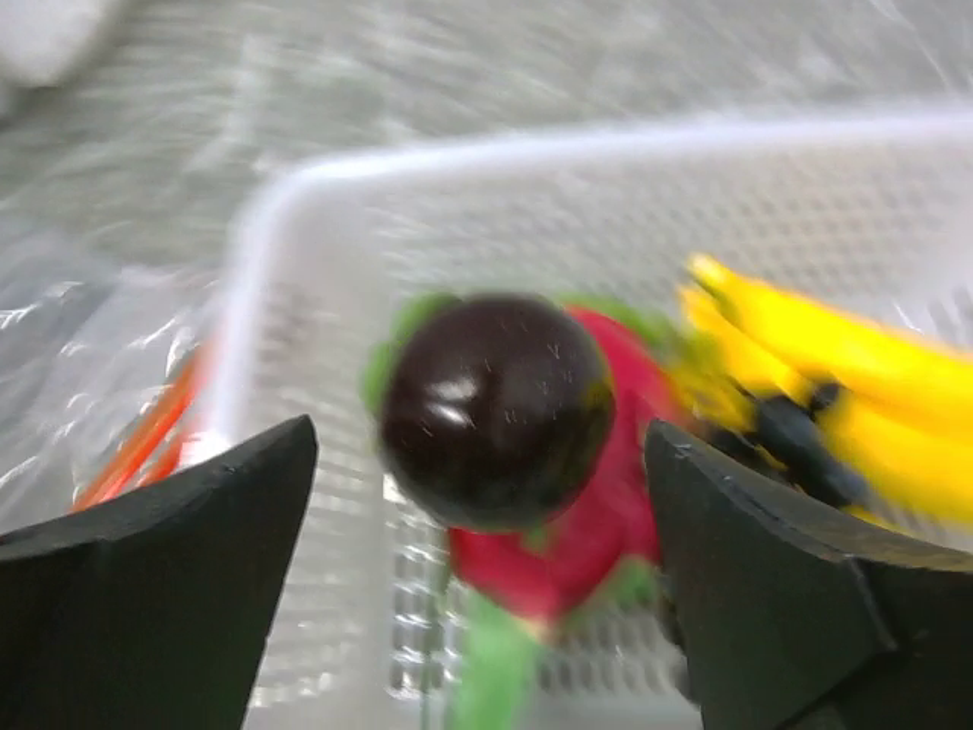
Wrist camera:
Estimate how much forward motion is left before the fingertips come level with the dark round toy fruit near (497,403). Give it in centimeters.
1.5
